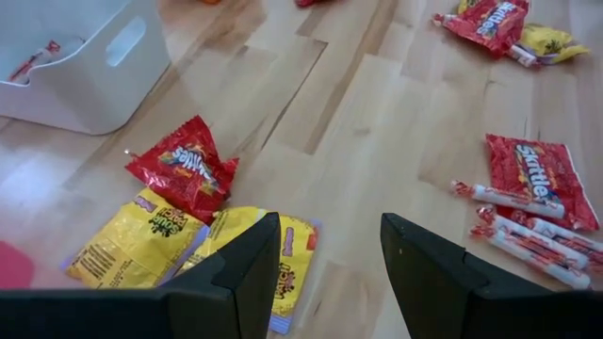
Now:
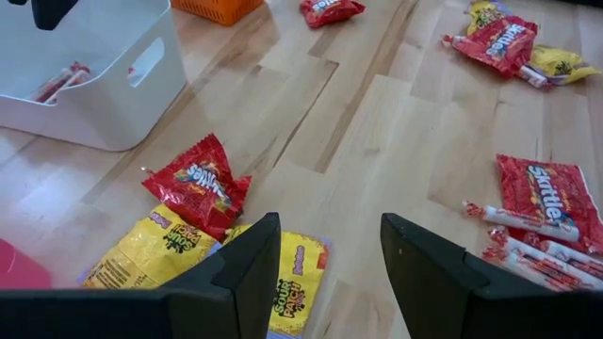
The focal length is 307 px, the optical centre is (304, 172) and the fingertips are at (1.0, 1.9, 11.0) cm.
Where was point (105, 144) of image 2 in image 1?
[85, 128]
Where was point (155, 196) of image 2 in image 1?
[140, 180]
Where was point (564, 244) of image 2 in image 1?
[550, 221]
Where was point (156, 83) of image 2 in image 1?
[138, 63]
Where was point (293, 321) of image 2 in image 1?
[283, 301]
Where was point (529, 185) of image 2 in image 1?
[517, 163]
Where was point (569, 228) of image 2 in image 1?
[555, 205]
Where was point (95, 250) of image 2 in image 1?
[78, 236]
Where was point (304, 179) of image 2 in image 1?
[293, 160]
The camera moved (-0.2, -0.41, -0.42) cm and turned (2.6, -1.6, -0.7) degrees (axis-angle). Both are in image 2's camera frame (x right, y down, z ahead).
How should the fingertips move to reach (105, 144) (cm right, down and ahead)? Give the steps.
Match in image 1: (85, 128)
Lens distortion: small
With the camera's turn undone = (85, 128) rotated by (-2.6, 1.6, 0.7) degrees = (99, 140)
Disparity in x = 99 - 105 = -6 px, too small to triangulate
Depth ≈ 27.1 cm
Right of the camera ≈ -17.8 cm
Down from the camera ≈ -2.5 cm
From the fingertips = (right, down, depth) - fingertips = (-17.8, -2.5, 27.1) - (1.0, 1.9, 11.0) = (-18.8, -4.4, 16.1) cm
Would closing now pinch that exact spot? no
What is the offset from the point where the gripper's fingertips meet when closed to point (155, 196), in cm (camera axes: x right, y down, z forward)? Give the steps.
Match in image 1: (140, 180)
Lens distortion: small
With the camera's turn undone = (140, 180) rotated by (-2.6, 1.6, 0.7) degrees = (150, 192)
Disparity in x = 150 - 155 = -5 px, too small to triangulate
Depth ≈ 24.0 cm
Right of the camera = (x - centre x) · depth / focal length = (155 - 304) · 24.0 / 307 = -11.6 cm
Down from the camera = (y - centre y) · depth / focal length = (196 - 172) · 24.0 / 307 = 1.9 cm
From the fingertips = (right, down, depth) - fingertips = (-11.6, 1.9, 24.0) - (1.0, 1.9, 11.0) = (-12.6, 0.0, 13.0) cm
Would closing now pinch that exact spot? no
